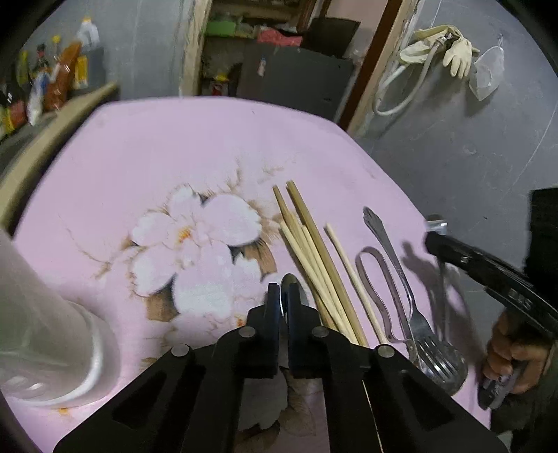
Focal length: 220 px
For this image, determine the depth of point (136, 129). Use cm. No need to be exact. about 20 centimeters
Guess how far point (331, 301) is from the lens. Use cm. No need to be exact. about 14 centimeters
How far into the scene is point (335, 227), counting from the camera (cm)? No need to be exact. about 19 centimeters
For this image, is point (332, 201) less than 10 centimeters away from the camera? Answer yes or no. no
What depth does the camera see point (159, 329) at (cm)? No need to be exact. about 10 centimeters
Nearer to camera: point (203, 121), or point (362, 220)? point (362, 220)
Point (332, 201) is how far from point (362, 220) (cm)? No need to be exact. about 4 centimeters
